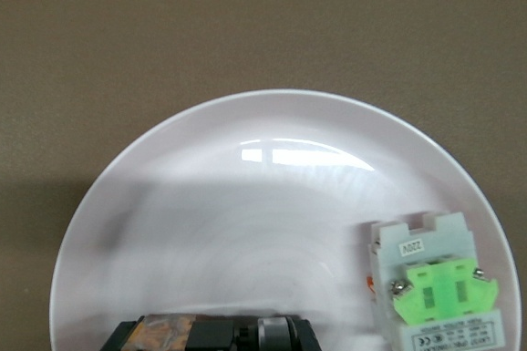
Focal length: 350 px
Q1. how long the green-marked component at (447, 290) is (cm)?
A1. 3.6 centimetres

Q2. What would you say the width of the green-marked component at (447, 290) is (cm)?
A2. 2.0 centimetres

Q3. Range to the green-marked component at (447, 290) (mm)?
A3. 126 millimetres

